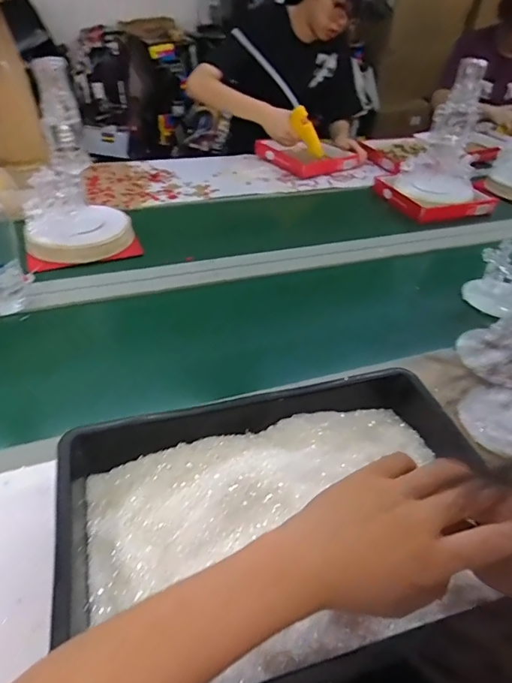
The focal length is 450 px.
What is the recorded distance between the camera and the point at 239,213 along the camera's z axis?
113.7 cm

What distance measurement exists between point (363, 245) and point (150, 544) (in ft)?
2.500

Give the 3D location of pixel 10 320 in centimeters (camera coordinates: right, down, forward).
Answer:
(-43.4, -3.7, 79.5)

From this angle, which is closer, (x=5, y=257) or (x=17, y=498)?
(x=17, y=498)

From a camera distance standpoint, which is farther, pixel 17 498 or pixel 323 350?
pixel 323 350

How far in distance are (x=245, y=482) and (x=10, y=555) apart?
9.53 inches

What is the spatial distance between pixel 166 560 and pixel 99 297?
0.570m

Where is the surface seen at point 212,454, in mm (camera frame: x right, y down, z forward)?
(-49, 125, 498)

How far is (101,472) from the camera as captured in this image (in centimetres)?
49.9

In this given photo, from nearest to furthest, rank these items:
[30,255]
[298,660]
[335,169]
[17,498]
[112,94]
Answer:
[298,660], [17,498], [30,255], [335,169], [112,94]

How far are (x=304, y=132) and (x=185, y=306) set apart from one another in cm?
73.3

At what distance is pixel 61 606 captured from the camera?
341 mm

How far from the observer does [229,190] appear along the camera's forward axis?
1.335 metres

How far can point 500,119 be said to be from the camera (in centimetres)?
156.5

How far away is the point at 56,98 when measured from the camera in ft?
2.721

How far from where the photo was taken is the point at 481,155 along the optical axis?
1.299 m

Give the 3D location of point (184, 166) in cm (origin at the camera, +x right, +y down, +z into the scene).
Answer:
(-21.4, -52.0, 133.7)

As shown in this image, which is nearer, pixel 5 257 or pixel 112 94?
pixel 5 257

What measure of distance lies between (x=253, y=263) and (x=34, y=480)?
598mm

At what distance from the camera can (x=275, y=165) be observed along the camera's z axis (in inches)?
54.80

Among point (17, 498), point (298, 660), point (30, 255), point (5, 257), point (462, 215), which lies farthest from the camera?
point (462, 215)

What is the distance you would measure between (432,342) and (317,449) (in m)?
0.515

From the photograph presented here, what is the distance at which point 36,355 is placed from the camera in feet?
2.845
